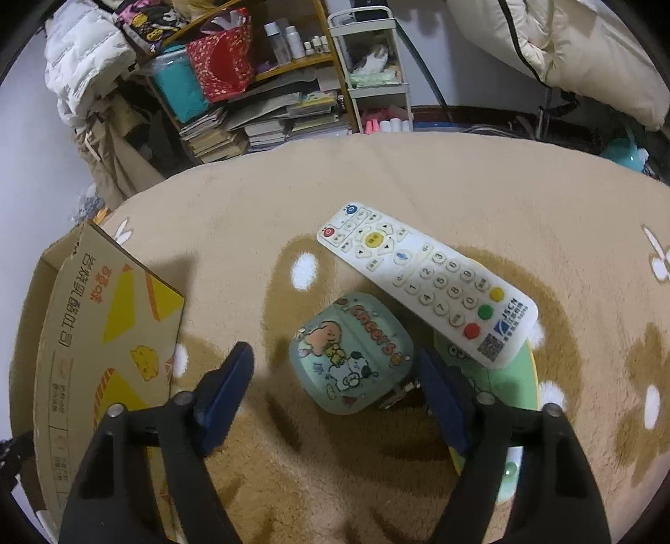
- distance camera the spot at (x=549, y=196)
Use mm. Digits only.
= 156
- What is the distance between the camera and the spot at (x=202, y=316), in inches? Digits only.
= 7.0
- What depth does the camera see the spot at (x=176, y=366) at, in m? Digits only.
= 0.161
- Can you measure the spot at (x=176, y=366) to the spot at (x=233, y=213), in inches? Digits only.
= 5.9
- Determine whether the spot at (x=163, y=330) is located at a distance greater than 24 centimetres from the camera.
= No.
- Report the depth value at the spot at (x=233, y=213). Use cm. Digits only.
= 23.2
